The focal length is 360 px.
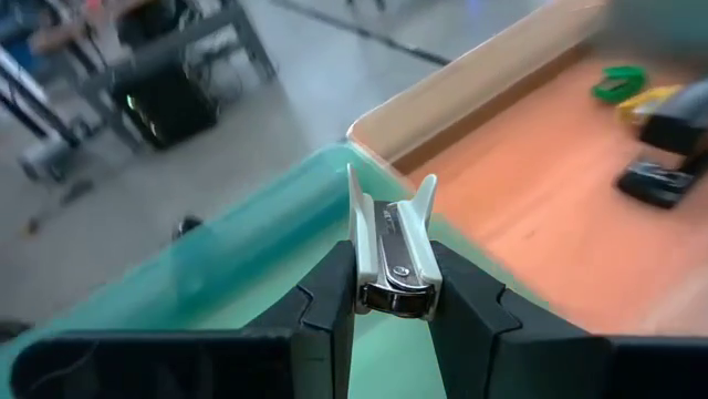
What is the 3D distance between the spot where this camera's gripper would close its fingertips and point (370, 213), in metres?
0.018

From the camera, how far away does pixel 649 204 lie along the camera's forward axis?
221 mm

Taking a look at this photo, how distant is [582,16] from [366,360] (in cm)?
33.7

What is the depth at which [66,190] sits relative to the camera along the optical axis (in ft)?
9.416

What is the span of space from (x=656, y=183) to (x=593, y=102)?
0.107m

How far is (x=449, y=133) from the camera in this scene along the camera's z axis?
31.3 cm

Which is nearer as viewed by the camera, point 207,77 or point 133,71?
point 133,71

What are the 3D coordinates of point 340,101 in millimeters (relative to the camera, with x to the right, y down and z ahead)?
(-108, -683, 2425)

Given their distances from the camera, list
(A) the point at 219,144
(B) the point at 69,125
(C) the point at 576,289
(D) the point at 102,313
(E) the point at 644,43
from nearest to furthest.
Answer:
1. (C) the point at 576,289
2. (D) the point at 102,313
3. (E) the point at 644,43
4. (A) the point at 219,144
5. (B) the point at 69,125

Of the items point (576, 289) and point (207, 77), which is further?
point (207, 77)

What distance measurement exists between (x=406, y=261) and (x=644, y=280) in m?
0.177

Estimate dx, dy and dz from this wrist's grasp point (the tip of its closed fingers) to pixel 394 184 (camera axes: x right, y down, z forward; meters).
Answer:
(0.011, -0.029, 0.089)

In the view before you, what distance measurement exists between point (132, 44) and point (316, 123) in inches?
63.17

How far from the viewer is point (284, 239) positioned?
277 mm

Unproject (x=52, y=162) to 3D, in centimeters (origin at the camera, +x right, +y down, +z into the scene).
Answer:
(-270.2, -35.7, 315.4)

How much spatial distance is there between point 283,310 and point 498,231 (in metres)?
0.211

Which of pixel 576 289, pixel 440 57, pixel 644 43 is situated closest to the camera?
pixel 576 289

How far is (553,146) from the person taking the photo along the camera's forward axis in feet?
0.907

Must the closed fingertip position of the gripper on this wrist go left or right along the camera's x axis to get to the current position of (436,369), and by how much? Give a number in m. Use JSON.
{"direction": "right", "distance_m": 0.034}

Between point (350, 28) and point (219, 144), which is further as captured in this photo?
point (350, 28)

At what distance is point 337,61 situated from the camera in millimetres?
2873

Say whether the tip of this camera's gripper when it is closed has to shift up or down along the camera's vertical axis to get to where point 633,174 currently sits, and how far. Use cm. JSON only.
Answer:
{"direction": "up", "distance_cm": 3.7}

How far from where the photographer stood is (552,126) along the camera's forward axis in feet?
0.954

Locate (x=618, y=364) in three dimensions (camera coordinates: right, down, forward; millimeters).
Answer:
(26, 16, 36)

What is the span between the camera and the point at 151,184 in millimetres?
2499

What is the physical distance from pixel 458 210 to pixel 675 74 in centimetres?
21.0

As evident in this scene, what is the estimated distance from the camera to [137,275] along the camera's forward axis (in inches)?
10.14
